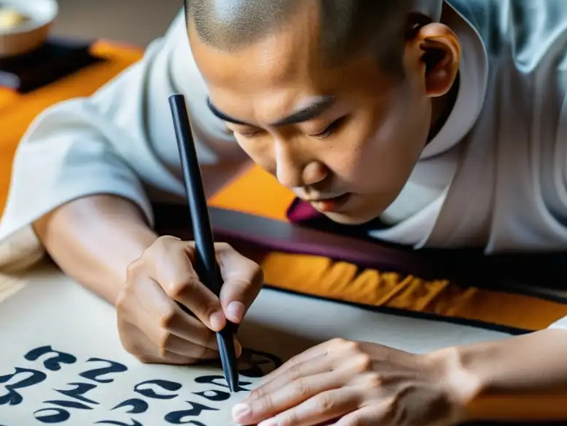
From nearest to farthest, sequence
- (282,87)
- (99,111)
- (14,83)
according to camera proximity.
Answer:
(282,87), (99,111), (14,83)

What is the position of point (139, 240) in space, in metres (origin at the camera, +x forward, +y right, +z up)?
(1.46, -0.18, -0.03)

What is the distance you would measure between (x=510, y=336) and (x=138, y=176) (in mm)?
587

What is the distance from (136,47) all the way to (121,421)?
152cm

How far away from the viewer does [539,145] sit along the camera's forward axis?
4.81 ft

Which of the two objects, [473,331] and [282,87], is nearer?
[282,87]

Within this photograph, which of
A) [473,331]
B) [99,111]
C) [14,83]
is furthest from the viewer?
[14,83]

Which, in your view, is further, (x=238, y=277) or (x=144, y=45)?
(x=144, y=45)

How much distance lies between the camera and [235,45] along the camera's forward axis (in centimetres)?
120

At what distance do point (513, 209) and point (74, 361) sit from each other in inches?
23.9

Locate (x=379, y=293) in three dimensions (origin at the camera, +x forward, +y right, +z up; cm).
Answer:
(155, 13, -11)

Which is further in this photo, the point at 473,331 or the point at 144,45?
the point at 144,45

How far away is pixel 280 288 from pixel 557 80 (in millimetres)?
451

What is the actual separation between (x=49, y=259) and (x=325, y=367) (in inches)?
21.3

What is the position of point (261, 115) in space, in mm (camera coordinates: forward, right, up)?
(1218, -23, 104)

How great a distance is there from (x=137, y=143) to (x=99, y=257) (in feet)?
0.78

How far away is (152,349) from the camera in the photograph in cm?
133

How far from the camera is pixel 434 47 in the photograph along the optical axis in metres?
1.28

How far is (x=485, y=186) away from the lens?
1.51 m

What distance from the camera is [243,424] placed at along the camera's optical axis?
122 centimetres

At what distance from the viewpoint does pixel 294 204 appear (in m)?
1.79

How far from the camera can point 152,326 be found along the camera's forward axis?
4.25 feet

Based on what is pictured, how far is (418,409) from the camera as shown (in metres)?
1.18
